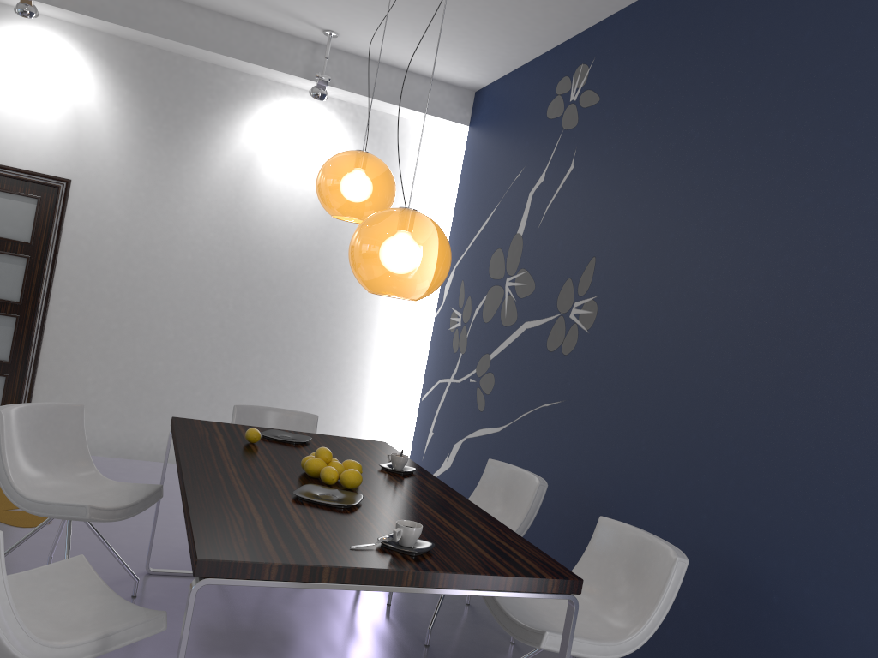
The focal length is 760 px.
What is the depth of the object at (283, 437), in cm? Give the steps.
Edge pixels: (260, 432), (310, 441)
Real span ≈ 24.8 cm
Span in the image = sqrt((310 - 260)^2 + (441 - 432)^2) = 51 px
Distance from the camera = focal length * real span / span in the image = 760 * 24.8 / 51 = 369.6 cm
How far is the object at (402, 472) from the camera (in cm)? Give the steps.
Edge pixels: (379, 463), (415, 469)
Real span ≈ 16.6 cm
Span in the image = sqrt((415 - 379)^2 + (469 - 463)^2) = 36 px
Distance from the camera = focal length * real span / span in the image = 760 * 16.6 / 36 = 350.4 cm
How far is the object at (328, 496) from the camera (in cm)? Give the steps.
Edge pixels: (295, 489), (359, 503)
Real span ≈ 23.2 cm
Span in the image = sqrt((359 - 295)^2 + (503 - 489)^2) = 66 px
Distance from the camera = focal length * real span / span in the image = 760 * 23.2 / 66 = 267.2 cm
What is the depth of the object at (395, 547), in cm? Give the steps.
Edge pixels: (380, 541), (432, 548)
Real span ≈ 15.7 cm
Span in the image = sqrt((432 - 380)^2 + (548 - 541)^2) = 52 px
Distance from the camera = focal length * real span / span in the image = 760 * 15.7 / 52 = 229.5 cm
